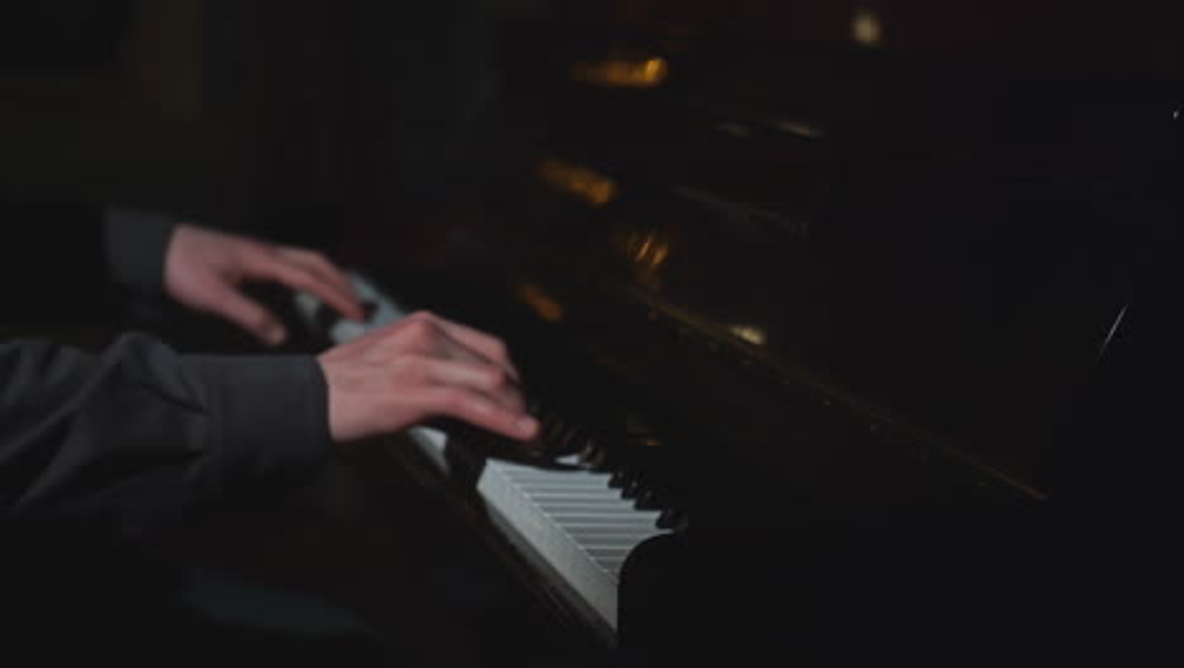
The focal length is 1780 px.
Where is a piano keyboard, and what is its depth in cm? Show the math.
Position in the image: (530, 492)
Endpoints: (299, 294), (618, 573)
Span in the image = √((618 − 299)² + (573 − 294)²) = 424 px
Physical span ≈ 42.0 cm
Depth = focal length × physical span ÷ span in the image = 1780 × 42.0 ÷ 424 = 176.3 cm
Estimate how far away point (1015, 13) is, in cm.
218.1
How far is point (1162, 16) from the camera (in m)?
2.019
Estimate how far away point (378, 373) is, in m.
1.764
